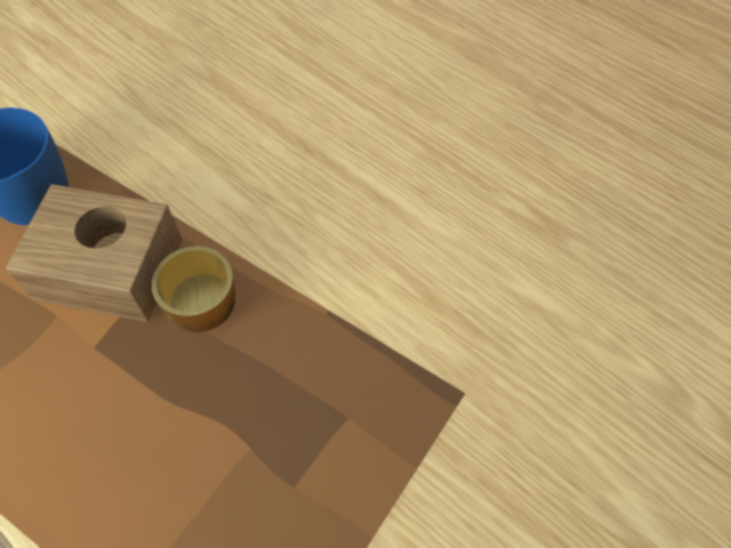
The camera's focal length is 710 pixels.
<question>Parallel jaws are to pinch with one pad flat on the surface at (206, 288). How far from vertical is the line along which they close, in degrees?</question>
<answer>0°</answer>
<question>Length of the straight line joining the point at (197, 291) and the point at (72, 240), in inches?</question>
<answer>3 in</answer>
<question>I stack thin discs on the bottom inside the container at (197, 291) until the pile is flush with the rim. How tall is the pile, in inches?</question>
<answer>1 in</answer>
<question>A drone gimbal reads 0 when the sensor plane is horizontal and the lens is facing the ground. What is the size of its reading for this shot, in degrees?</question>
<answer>30°</answer>
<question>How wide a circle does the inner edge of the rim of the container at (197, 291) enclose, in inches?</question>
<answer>2 in</answer>
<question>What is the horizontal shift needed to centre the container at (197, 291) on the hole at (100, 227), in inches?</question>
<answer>3 in</answer>
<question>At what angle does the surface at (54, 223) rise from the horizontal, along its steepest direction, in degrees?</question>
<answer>0°</answer>
